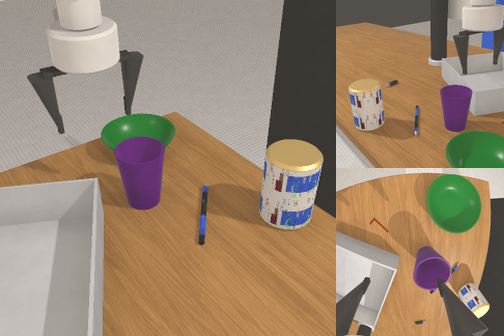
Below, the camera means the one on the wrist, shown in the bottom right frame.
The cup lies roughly 0.136m from the fingertips.
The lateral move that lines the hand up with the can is 0.194m to the right.
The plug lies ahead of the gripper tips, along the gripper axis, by 0.119m.
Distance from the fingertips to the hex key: 0.165m.
